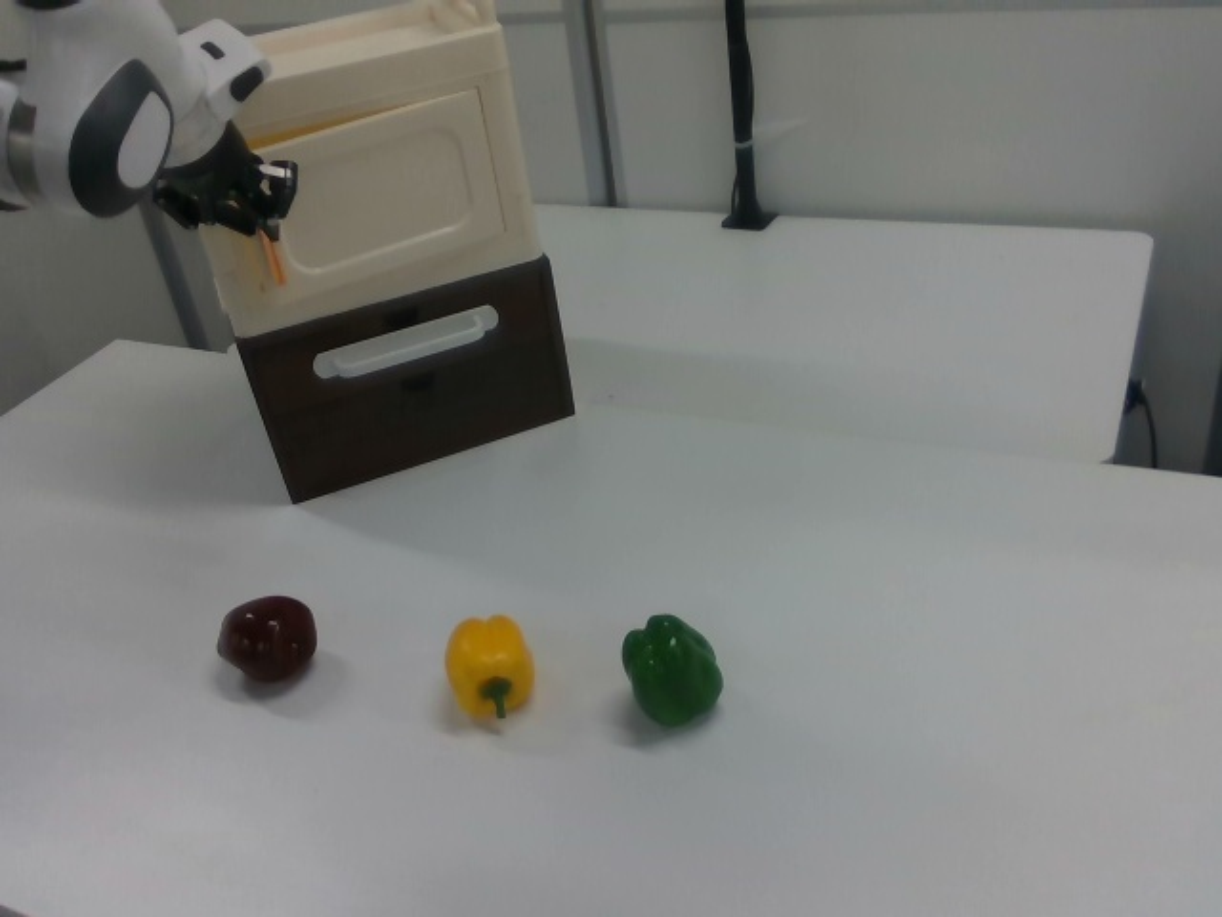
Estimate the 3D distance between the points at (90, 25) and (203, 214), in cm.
29.3
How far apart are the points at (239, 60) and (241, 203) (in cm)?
14.8
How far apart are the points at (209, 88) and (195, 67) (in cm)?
1.9
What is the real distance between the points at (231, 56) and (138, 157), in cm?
15.5
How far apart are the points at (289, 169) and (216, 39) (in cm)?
12.8
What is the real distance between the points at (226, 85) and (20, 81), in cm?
16.1
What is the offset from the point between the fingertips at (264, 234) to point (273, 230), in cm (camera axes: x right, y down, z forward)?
1.4, 0.0, -1.8
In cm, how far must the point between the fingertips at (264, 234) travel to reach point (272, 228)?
2.5
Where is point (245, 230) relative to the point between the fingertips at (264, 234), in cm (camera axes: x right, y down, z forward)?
-1.1, 0.1, -2.5
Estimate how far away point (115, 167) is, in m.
0.80
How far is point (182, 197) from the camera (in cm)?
105.1
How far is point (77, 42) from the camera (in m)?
0.78
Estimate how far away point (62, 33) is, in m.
0.78
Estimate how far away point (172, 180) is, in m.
0.97
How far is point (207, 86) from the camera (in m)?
0.91
